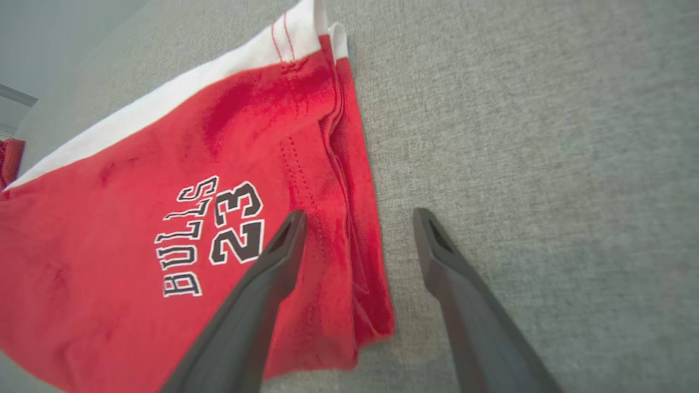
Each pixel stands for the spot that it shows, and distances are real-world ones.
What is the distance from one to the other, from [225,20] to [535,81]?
15.4 cm

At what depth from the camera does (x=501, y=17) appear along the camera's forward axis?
8.8 centimetres

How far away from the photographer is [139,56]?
6.85 inches

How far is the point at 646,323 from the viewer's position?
0.210ft

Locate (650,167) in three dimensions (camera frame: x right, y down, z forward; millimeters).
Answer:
(82, -7, 69)

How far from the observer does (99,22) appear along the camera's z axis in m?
0.227

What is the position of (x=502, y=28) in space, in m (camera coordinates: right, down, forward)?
(0.051, -0.055, 0.087)

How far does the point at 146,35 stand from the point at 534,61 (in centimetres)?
22.7

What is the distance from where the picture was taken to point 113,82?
18.2cm

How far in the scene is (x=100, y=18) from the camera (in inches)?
9.00

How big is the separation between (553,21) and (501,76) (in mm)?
22

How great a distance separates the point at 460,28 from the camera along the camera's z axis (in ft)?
0.309

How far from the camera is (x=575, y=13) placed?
0.080m

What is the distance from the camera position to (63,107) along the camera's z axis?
0.707 feet

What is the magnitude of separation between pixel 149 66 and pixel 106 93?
0.164 feet

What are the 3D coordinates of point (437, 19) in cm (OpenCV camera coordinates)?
(3.3, -6.5, 9.8)
